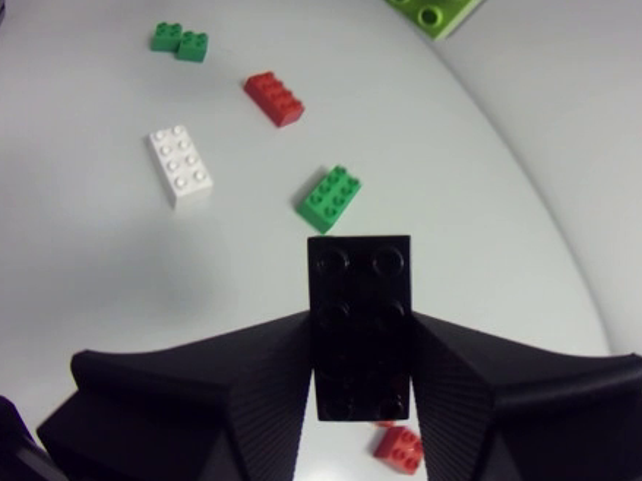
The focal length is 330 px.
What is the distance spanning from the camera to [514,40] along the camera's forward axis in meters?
0.536

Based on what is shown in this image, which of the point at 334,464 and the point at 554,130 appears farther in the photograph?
the point at 554,130

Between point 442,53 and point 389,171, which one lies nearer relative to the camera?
point 389,171

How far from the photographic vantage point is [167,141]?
23.4 centimetres

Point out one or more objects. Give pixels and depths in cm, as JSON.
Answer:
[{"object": "black brick", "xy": [360, 329], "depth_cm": 10.1}]

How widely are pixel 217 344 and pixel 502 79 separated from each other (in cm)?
77.1

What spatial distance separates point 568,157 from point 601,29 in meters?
0.296

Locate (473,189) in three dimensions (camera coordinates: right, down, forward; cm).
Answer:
(22.6, -7.7, 45.7)

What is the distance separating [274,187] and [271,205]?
0.019 m

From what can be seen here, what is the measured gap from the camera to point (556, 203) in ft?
1.928

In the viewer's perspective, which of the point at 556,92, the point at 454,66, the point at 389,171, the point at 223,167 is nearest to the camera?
the point at 223,167

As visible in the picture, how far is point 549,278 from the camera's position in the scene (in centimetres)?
47.0

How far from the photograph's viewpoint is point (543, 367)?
4.3 cm

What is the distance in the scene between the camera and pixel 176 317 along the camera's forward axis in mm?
204

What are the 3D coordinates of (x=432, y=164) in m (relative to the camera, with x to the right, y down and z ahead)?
(0.150, -0.104, 0.428)

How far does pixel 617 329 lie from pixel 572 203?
328 millimetres

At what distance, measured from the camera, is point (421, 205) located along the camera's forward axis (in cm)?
37.5

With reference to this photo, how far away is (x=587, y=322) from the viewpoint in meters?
0.489
